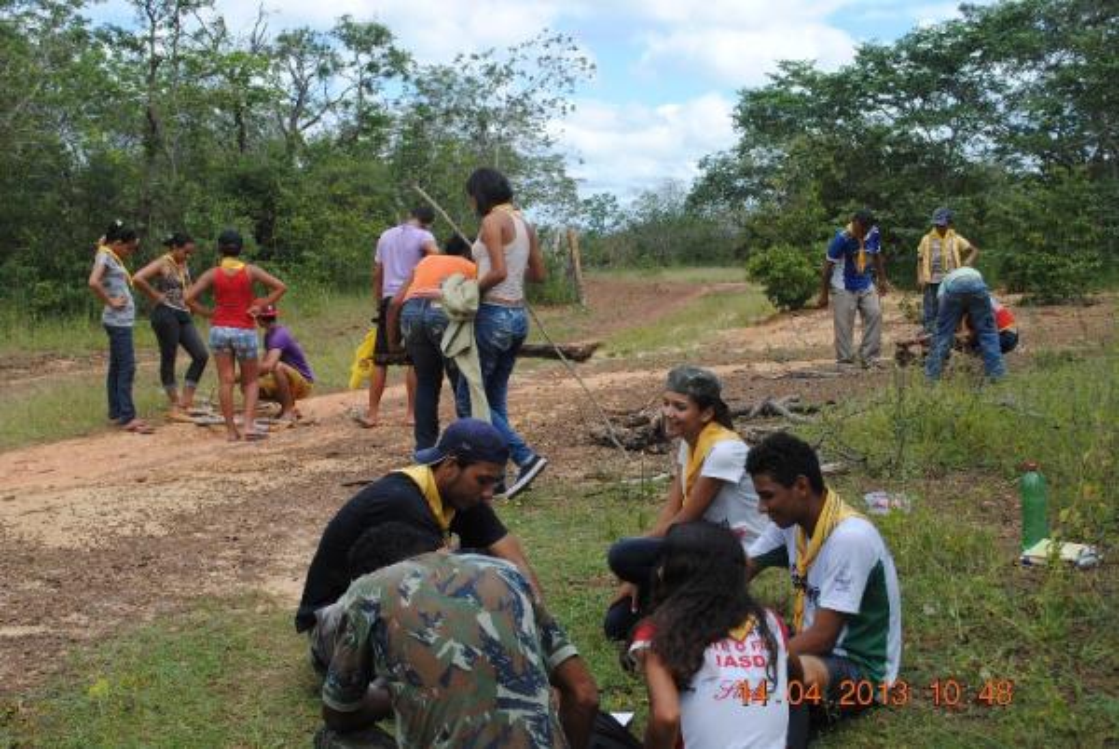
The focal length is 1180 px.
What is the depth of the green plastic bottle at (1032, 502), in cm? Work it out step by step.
Opposite edges: (1030, 464), (1032, 547)
Physical size ≈ 34.9 cm
Apparent size = √((1032 − 1030)² + (547 − 464)²) = 83 px
Depth = focal length × physical size ÷ apparent size = 1180 × 34.9 ÷ 83 = 496.2 cm
